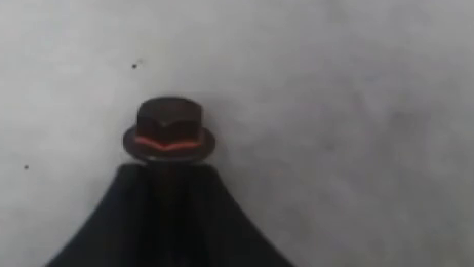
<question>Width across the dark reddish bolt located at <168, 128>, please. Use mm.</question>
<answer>Around 18 mm across.</answer>
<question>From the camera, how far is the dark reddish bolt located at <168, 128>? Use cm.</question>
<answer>About 10.8 cm.</answer>
